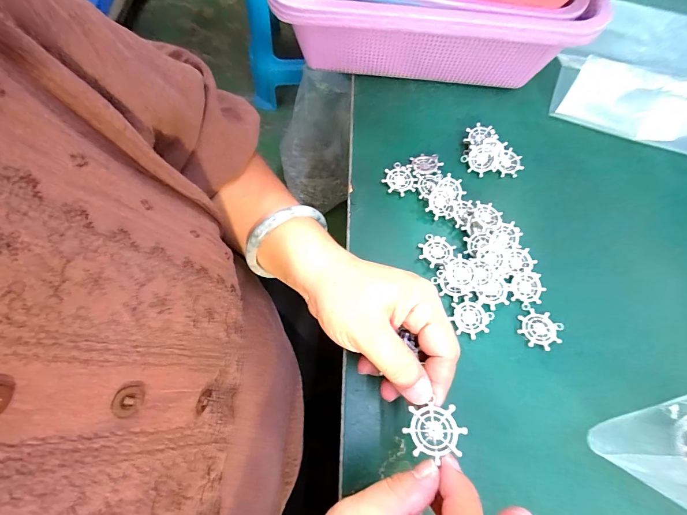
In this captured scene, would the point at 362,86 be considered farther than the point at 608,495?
Yes

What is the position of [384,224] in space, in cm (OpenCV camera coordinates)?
(3.8, -3.0, 30.3)

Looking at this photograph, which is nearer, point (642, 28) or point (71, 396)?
point (71, 396)

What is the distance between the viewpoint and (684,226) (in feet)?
1.032

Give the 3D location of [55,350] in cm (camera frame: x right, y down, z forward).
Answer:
(-10.9, 3.5, 12.3)

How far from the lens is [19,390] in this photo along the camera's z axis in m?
0.117

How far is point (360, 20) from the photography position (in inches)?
10.85

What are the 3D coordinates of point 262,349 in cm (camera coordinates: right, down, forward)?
(-6.7, 7.6, 26.9)

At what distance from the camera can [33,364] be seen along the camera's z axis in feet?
0.389

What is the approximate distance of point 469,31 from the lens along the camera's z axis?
281 mm

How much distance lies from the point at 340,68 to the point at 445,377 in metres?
0.320

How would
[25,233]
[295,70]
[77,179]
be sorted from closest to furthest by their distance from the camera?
[25,233], [77,179], [295,70]

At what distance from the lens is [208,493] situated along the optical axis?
17.1 cm

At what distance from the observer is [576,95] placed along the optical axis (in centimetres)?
34.0

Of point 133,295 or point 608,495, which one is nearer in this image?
point 133,295

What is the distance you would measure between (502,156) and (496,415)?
9.35 inches

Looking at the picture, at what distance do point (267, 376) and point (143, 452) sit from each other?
0.427ft

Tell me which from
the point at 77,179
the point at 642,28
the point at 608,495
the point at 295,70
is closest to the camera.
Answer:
the point at 77,179

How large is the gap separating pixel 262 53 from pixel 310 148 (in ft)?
1.131

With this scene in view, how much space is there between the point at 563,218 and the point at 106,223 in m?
0.362

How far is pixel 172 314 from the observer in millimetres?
158

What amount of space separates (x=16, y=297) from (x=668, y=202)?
48.9 centimetres

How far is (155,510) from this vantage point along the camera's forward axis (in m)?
0.141
